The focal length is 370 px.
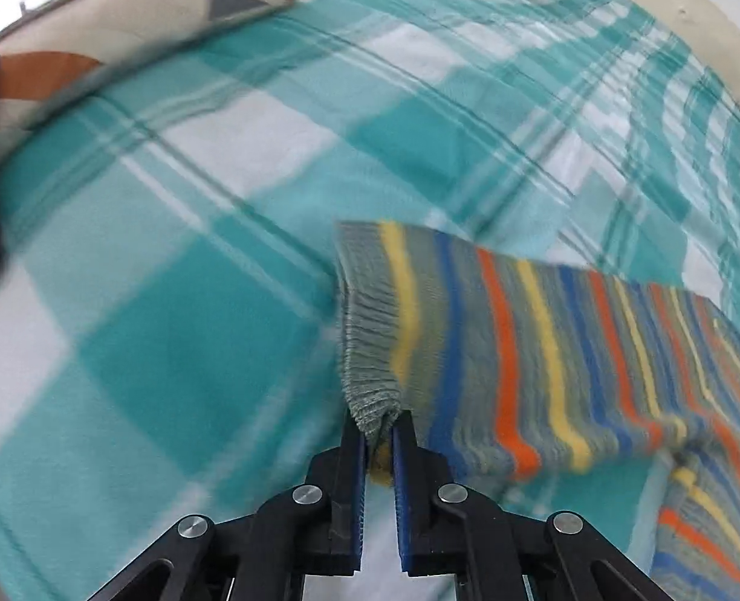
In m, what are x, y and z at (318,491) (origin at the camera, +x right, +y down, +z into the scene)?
(-0.011, 0.041, 0.072)

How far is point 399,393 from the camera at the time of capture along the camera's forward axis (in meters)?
0.128

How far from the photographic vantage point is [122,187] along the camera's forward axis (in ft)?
0.476

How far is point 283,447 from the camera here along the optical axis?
0.386 feet

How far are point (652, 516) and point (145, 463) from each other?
9.76 inches

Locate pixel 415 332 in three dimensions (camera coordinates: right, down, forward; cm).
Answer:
(1.7, 1.2, 14.3)

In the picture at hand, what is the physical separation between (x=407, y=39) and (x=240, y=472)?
0.323 metres

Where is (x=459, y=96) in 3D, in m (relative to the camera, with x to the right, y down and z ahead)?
(0.064, -0.149, 0.238)

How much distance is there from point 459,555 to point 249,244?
0.134m

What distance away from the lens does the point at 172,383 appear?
0.381 ft

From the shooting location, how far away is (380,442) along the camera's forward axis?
0.364 feet

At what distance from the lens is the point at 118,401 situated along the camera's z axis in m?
0.107

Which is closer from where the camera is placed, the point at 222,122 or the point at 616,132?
the point at 222,122

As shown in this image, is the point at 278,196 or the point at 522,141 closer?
the point at 278,196

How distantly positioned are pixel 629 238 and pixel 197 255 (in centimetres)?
28.2

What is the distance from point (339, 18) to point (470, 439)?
1.114 ft

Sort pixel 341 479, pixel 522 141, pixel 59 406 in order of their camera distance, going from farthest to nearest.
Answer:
1. pixel 522 141
2. pixel 59 406
3. pixel 341 479

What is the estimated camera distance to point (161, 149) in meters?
0.161

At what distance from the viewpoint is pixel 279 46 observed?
227 millimetres

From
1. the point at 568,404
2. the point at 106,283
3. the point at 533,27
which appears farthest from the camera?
the point at 533,27

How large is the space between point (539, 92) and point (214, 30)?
0.301m

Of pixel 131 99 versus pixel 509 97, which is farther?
pixel 509 97

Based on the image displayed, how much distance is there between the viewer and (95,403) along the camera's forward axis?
104 mm
